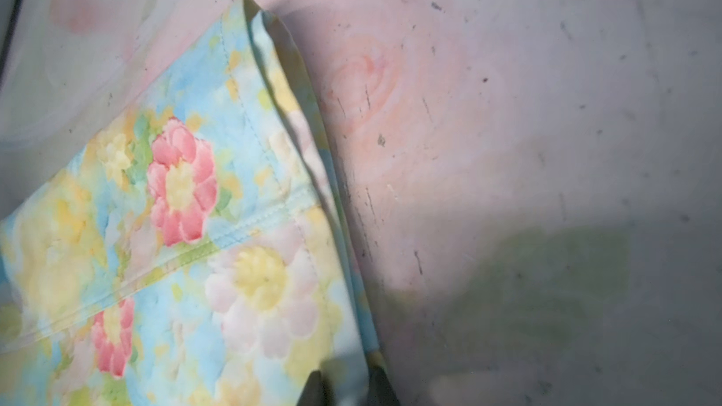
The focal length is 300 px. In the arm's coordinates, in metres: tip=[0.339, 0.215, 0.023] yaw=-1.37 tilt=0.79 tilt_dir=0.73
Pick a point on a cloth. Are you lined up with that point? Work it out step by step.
Cloth: at (127, 324)
Spot straight below the gripper: (338, 383)
Error right in the image: about -0.110 m
Error up in the image: about 0.010 m
Image right, in the arm's axes = (cos(yaw), sin(yaw)) = (cos(-1.37), sin(-1.37)) = (0.199, -0.980)
Image up, in the arm's axes = (-sin(yaw), cos(yaw)) = (0.980, 0.199)
Move = error right * image right + error up * image up = -0.110 * (0.199, -0.980) + 0.010 * (0.980, 0.199) = (-0.012, 0.110) m
New position = tip + move = (0.339, 0.215) + (-0.012, 0.110) = (0.327, 0.325) m
Distance to move = sqrt((-0.012)^2 + 0.110^2) = 0.111 m
Lined up (within 0.02 m)? 0.111 >= 0.02, so no
